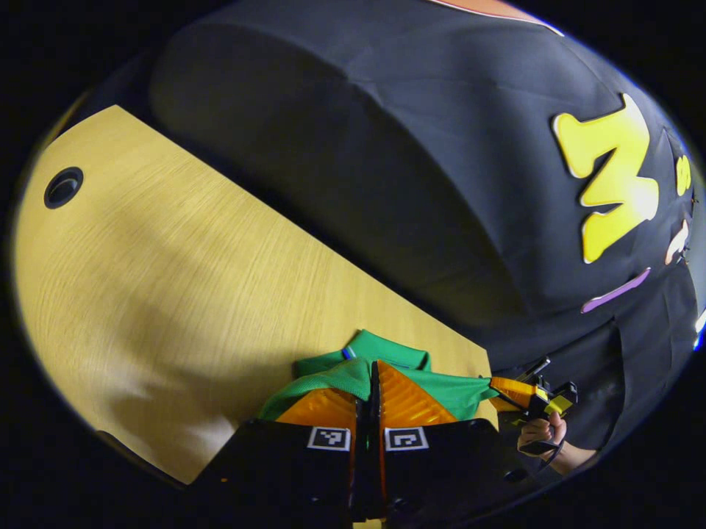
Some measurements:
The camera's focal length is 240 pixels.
proximity winner the collar at pixel 384,347 vs the spot at 499,185 ... the spot at 499,185
the spot at 176,303 z distance from camera ... 13.4 cm
depth reading for the spot at 536,335 ... 53.2 cm
the spot at 506,276 camera depth ... 31.5 cm
sensor-to-spot at 333,303 distance ... 25.5 cm
